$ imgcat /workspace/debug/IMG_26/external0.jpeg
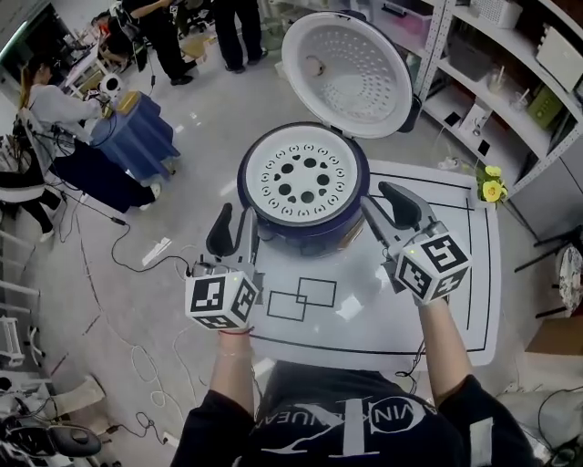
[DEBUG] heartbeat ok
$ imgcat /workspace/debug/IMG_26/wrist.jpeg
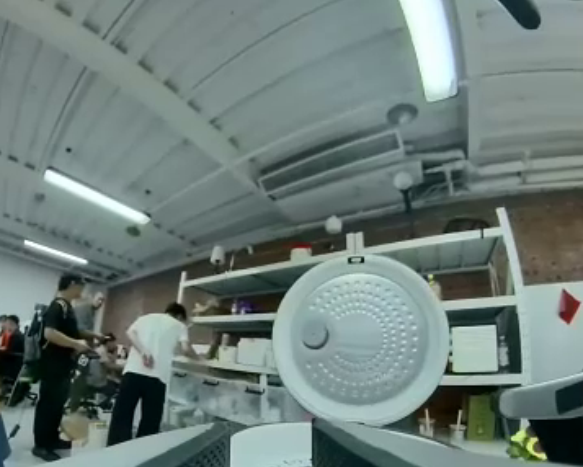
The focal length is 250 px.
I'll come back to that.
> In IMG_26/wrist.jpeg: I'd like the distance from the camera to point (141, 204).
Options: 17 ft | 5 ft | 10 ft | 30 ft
10 ft
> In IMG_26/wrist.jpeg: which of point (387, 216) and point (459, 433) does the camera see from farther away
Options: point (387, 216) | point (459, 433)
point (387, 216)
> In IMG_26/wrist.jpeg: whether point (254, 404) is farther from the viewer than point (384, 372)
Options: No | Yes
Yes
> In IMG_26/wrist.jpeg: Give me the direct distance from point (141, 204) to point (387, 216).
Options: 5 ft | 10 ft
10 ft
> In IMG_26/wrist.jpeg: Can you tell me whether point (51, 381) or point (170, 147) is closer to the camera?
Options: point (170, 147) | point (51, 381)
point (51, 381)
